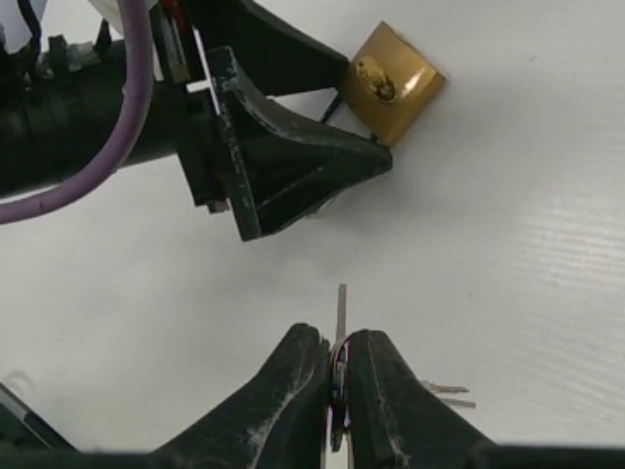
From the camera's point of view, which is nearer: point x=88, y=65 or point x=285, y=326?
Of point x=88, y=65 and point x=285, y=326, the one in front from the camera's view is point x=88, y=65.
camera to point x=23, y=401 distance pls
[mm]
The distance from the camera to point x=23, y=401 is 588 millimeters.
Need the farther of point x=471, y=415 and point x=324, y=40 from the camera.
Ranking point x=471, y=415 and point x=324, y=40 by depth, the farther comes out as point x=324, y=40.
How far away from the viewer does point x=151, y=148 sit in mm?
Relative to the camera, point x=151, y=148 sits at a depth of 307 millimeters.
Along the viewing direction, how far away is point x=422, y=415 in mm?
The camera sees point x=422, y=415 at a depth of 88 millimeters.
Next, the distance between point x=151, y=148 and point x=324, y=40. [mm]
Straight-line distance, point x=151, y=148 to point x=324, y=40: 155 millimeters.
